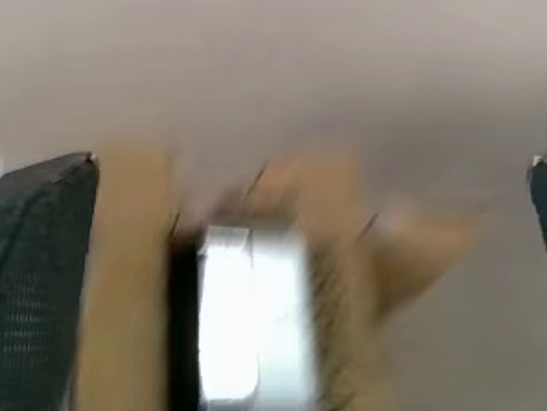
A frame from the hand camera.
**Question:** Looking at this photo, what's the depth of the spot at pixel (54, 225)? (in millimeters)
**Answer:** I'd say 83 mm.

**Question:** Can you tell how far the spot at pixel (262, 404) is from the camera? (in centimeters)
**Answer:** The camera is 12.9 cm from the spot at pixel (262, 404).

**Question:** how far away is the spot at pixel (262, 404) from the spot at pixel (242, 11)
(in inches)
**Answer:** It comes to 6.7 in.

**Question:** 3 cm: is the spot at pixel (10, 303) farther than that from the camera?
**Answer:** yes

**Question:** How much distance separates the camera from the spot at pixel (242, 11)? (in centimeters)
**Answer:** That's 26.2 cm.

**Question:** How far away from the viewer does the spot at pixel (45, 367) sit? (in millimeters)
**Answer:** 78 mm.

